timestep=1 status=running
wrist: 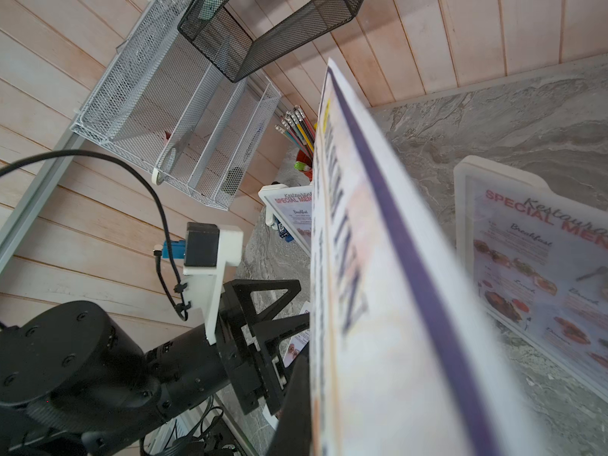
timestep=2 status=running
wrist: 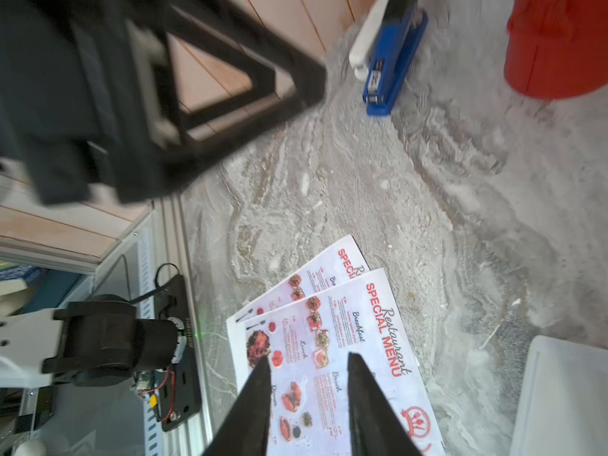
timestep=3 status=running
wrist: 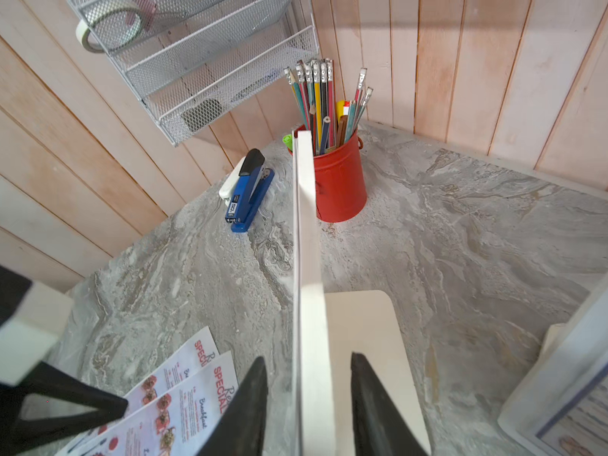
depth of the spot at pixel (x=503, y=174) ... 13.7 inches.
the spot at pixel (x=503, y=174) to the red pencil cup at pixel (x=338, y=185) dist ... 9.2 inches.
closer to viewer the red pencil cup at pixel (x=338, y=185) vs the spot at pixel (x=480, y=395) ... The spot at pixel (x=480, y=395).
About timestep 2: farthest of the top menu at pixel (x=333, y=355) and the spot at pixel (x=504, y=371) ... The top menu at pixel (x=333, y=355).
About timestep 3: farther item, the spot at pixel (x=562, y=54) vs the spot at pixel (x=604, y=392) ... The spot at pixel (x=562, y=54).
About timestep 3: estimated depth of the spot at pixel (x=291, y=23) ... 19.0 inches.
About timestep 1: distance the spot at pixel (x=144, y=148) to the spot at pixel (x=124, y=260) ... 9.7 inches.
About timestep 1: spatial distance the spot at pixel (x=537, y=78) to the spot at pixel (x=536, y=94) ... 1.2 inches.
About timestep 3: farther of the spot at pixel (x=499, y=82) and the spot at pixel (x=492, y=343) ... The spot at pixel (x=499, y=82).
